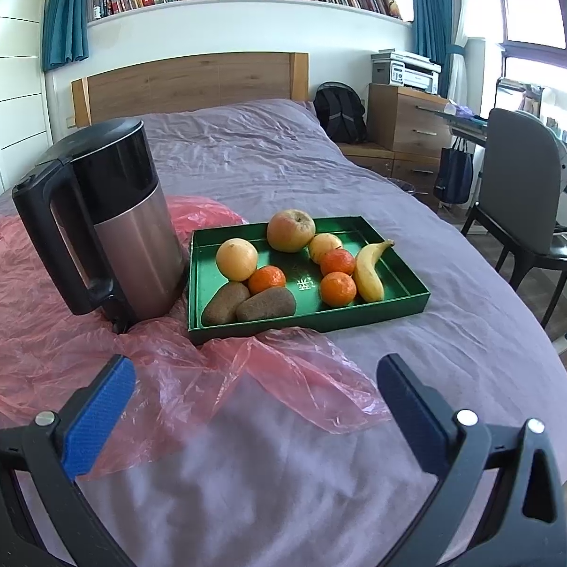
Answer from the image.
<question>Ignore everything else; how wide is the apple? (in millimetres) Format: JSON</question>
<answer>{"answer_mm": 76}</answer>
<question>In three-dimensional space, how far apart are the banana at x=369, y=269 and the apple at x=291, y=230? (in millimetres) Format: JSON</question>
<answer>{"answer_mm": 125}</answer>
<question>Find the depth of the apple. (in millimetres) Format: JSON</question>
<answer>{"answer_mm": 414}</answer>
